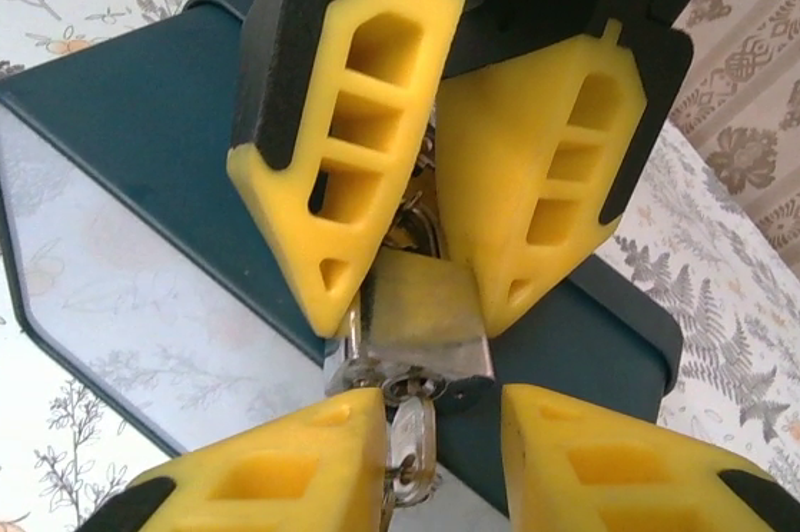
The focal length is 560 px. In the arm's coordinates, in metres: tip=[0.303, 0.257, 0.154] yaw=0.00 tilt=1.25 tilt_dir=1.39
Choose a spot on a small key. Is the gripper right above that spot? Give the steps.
Small key: pixel (412, 441)
Where the gripper would land: (436, 419)
Gap right in the image ≈ -0.004 m
Gap up in the image ≈ -0.004 m
Image right, in the arm's axes = (cos(yaw), sin(yaw)) = (cos(0.00), sin(0.00)) = (1.000, 0.000)
Image up, in the arm's axes = (-sin(yaw), cos(yaw)) = (0.000, 1.000)
Move = gap right × image right + gap up × image up = -0.004 × (1.000, 0.000) + (-0.004) × (0.000, 1.000) = (-0.004, -0.004) m
Goal = tip + move = (0.303, 0.257) + (-0.004, -0.004) = (0.299, 0.253) m
Length of the move = √((-0.004)² + (-0.004)²) = 0.006 m
Lined up (within 0.02 m)? 0.006 < 0.02, so yes
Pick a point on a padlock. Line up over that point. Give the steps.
Padlock: pixel (431, 308)
Where the gripper would land: (436, 419)
Gap right in the image ≈ -0.004 m
Gap up in the image ≈ 0.019 m
Image right, in the arm's axes = (cos(yaw), sin(yaw)) = (cos(0.00), sin(0.00)) = (1.000, 0.000)
Image up, in the arm's axes = (-sin(yaw), cos(yaw)) = (0.000, 1.000)
Move = gap right × image right + gap up × image up = -0.004 × (1.000, 0.000) + 0.019 × (0.000, 1.000) = (-0.004, 0.019) m
Goal = tip + move = (0.303, 0.257) + (-0.004, 0.019) = (0.299, 0.276) m
Length of the move = √((-0.004)² + 0.019²) = 0.019 m
Already lined up (within 0.02 m)? 0.019 < 0.02, so yes
